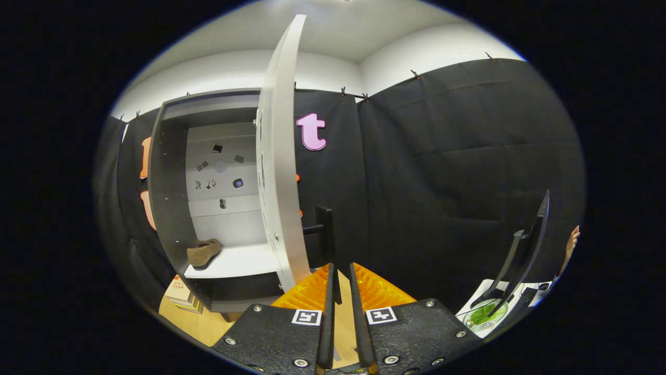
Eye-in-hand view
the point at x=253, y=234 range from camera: 0.64 meters
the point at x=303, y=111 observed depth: 0.83 meters
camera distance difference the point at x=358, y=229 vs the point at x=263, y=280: 0.42 meters
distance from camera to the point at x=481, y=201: 0.53 meters
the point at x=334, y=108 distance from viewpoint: 0.91 meters
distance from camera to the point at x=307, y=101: 0.83 meters
